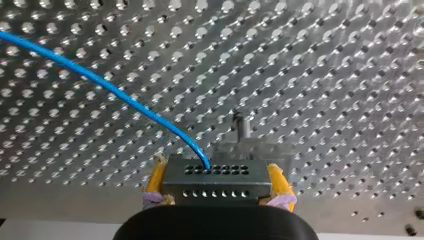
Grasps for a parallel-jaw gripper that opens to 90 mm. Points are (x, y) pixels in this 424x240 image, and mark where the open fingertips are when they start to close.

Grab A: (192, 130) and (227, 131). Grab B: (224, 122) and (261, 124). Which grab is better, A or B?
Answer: B

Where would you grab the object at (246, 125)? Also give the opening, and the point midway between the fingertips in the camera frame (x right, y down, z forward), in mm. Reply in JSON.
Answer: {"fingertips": [[225, 123], [260, 124]], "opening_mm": 32, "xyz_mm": [27, -4, 274]}

